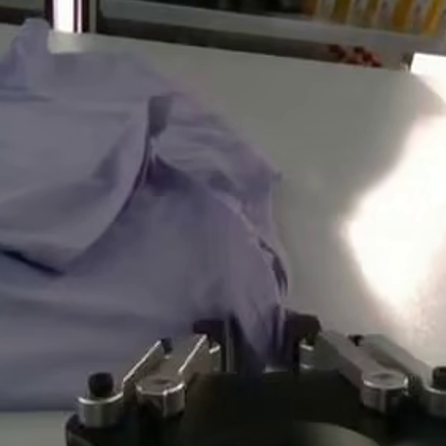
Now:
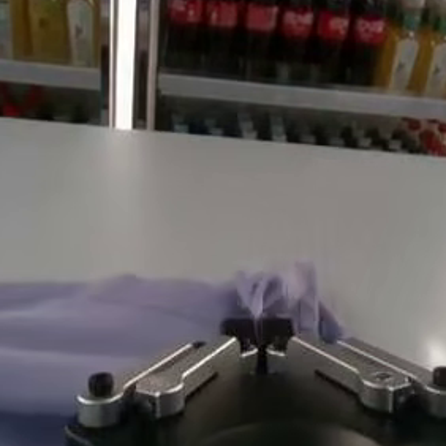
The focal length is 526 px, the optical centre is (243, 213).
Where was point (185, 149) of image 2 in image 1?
[131, 50]
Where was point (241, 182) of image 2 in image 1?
[178, 75]
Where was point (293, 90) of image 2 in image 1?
[228, 16]
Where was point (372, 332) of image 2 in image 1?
[272, 166]
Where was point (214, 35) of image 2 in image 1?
out of view
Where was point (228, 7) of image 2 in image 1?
out of view
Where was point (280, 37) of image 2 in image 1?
out of view
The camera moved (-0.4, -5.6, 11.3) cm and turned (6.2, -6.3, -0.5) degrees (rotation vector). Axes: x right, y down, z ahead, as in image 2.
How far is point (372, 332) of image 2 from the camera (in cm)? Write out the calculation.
Same point in image 1: (272, 166)
Lens distortion: small
With the camera's turn undone = (272, 166) rotated by (-6.2, 6.3, 0.5) degrees = (331, 223)
Parallax in y = 223 - 332 = -109 px
Pixels from centre = 223 - 213 = 10 px
Depth = (focal length × move down - pixels from centre × move ahead) / parallax = (526 × (-5.6) - 10 × 11.3) / (-109) = (-2945.6 - 113) / (-109) = -3058.6 / (-109) = 28.1 cm
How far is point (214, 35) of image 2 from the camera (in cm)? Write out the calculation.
Same point in image 1: out of view, so can't triangulate
Depth ≈ 98.9 cm
